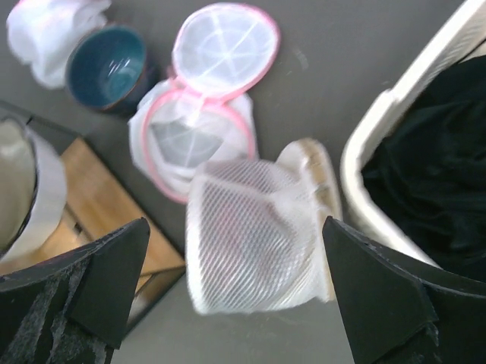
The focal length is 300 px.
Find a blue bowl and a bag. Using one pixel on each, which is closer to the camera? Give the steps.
Blue bowl: pixel (110, 71), depth ~ 49.2 cm
Bag: pixel (46, 29), depth ~ 42.6 cm
Comparison: 42.6 < 49.2
Closer: bag
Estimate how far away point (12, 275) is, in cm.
8.0
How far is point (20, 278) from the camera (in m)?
0.08
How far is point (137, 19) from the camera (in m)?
0.52
